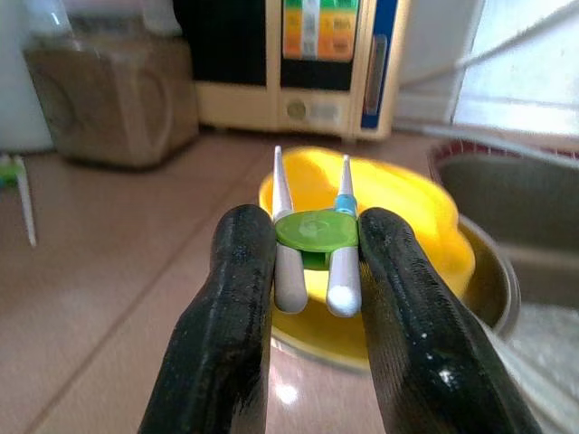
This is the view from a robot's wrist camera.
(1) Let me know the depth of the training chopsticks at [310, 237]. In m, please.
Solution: 0.100m.
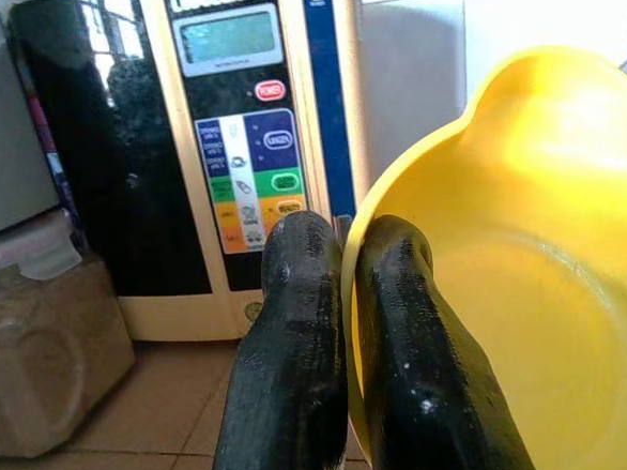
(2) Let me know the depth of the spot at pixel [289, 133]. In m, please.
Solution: 0.291m.
